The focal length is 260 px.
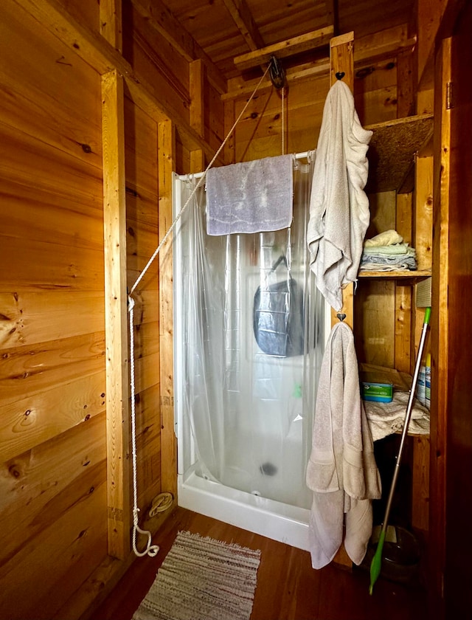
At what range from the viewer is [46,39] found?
2.89 feet

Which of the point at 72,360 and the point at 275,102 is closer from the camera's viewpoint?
the point at 72,360

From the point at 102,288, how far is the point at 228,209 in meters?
0.68

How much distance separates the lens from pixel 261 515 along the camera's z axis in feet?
4.19

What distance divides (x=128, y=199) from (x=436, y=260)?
4.22 ft

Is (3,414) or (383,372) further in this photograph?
(383,372)

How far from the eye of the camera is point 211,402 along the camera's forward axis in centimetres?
145

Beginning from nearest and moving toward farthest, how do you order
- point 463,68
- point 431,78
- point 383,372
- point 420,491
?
point 463,68 < point 431,78 < point 420,491 < point 383,372

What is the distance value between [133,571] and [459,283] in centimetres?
166

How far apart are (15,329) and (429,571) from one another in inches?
63.4

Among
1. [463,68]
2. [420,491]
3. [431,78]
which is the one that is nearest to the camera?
[463,68]

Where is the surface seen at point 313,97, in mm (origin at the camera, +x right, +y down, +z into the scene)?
(502, -1372, 1694)

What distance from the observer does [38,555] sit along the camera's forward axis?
88cm

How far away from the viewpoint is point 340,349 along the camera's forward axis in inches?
40.9

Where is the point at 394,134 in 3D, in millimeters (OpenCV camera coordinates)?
(640, -709, 1063)

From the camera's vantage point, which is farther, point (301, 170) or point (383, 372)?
point (383, 372)

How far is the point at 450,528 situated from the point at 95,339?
136 centimetres

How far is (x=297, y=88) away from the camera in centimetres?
173

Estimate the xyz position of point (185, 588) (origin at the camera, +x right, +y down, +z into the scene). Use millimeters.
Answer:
(-203, 1120, 1057)

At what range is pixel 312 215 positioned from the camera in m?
1.01

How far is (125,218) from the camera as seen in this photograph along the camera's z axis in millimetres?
1121

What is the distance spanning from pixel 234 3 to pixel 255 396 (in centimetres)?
194

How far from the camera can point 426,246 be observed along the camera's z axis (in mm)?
1195
